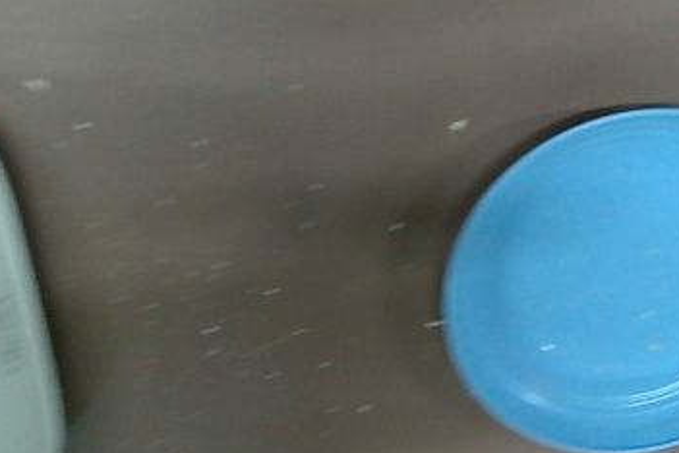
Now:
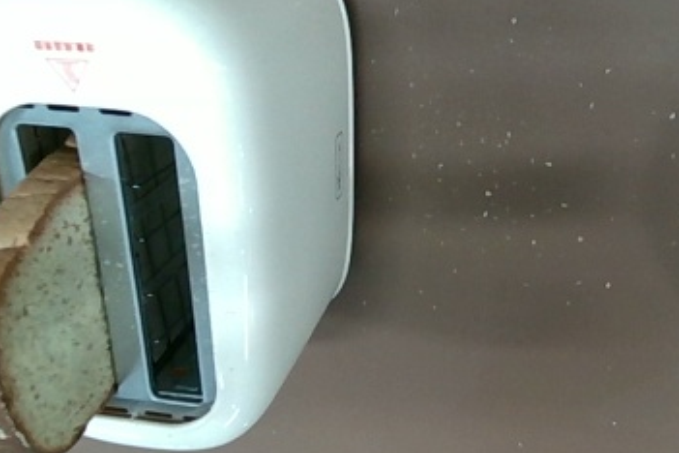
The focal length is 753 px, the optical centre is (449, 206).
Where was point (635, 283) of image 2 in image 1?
[393, 402]
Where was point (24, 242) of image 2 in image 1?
out of view
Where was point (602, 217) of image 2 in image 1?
[343, 340]
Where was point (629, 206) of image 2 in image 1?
[369, 324]
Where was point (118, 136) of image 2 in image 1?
out of view
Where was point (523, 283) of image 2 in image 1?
[271, 419]
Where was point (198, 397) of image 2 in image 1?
out of view
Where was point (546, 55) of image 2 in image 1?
[244, 176]
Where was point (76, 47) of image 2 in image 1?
out of view
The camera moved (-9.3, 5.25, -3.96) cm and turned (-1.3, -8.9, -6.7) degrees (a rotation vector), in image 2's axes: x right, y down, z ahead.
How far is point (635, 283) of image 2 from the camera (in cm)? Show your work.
Same point in image 1: (393, 402)
Lens distortion: small
Without the rotation = (393, 402) rotated by (1.3, 8.9, 6.7) degrees = (489, 383)
Parallax in x = 489 - 635 = -146 px
Pixels from centre = 489 - 449 = 40 px
Depth = (focal length * move right - pixels from centre * move ahead) / parallax = (753 * (-9.3) - 40 * (-3.96)) / (-146) = (-7002.9 - (-158.4)) / (-146) = -6844.5 / (-146) = 46.9 cm
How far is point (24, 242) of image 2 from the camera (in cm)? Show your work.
Same point in image 1: out of view, so can't triangulate
Depth by eye: about 26.6 cm
